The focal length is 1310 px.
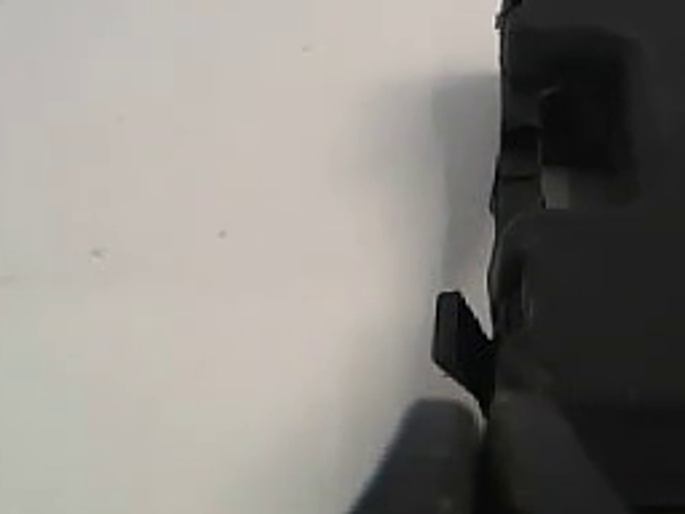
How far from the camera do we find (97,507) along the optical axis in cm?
36.6

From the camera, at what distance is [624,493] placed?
0.30 metres

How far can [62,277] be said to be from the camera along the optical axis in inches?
17.86

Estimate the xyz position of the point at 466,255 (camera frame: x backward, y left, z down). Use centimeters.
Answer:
(-44.0, -4.2, 0.0)

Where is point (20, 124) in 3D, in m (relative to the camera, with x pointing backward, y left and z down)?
(-0.540, 0.128, -0.053)

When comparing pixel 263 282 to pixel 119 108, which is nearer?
pixel 263 282

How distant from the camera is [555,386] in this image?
0.30 metres

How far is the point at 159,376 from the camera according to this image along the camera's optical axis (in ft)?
1.33

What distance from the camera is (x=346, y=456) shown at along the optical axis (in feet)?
1.22

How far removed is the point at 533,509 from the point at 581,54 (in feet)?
1.19

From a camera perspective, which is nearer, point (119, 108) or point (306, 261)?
point (306, 261)

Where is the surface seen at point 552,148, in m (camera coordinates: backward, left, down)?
(-0.462, -0.075, -0.038)

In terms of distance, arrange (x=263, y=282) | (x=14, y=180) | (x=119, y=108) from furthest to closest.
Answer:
(x=119, y=108) > (x=14, y=180) > (x=263, y=282)

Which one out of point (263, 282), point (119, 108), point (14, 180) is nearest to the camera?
point (263, 282)

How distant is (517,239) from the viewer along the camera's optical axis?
13.61 inches

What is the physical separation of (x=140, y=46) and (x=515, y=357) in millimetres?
328

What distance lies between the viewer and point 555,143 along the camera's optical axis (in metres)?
0.46

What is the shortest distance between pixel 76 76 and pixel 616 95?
24.8 centimetres

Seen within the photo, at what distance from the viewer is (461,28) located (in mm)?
575

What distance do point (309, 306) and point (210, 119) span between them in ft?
0.43

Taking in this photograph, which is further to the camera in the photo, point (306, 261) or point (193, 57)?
point (193, 57)

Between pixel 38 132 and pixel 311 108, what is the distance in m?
0.11
